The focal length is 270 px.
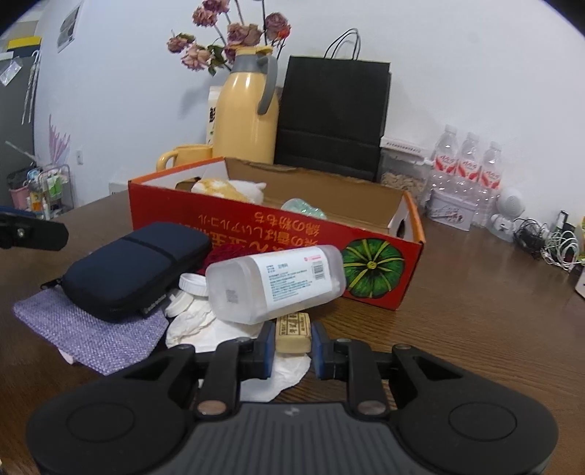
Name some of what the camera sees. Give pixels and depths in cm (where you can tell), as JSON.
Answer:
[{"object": "red cardboard box", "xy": [274, 234], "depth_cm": 23.9}, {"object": "purple woven bag", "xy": [91, 328], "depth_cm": 12.7}, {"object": "clear lidded jar", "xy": [274, 284]}, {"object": "navy zip pouch", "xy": [135, 270], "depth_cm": 15.8}, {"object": "small tan block", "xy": [292, 330], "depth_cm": 15.7}, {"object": "red flower", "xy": [226, 252]}]

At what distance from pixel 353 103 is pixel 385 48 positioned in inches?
8.78

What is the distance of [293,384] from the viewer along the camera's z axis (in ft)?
0.500

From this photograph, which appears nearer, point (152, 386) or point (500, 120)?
point (152, 386)

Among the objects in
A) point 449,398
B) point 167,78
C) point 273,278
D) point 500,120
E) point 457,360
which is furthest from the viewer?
point 167,78

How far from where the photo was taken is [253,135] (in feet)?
1.658

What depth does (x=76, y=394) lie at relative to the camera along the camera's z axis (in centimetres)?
4.8

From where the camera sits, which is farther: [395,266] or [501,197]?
[501,197]

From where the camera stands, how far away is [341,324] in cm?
21.6

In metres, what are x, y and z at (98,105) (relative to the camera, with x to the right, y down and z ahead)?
(-1.001, -0.815, 0.946)

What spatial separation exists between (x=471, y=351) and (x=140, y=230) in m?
0.314

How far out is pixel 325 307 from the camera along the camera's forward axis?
23.4 centimetres

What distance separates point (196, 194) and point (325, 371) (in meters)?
0.214

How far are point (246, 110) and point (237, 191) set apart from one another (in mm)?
255

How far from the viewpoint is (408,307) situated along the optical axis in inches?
9.74

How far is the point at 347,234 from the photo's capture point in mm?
217

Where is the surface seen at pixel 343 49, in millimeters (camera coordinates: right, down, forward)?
(135, -566, 545)

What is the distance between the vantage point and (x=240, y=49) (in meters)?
0.436
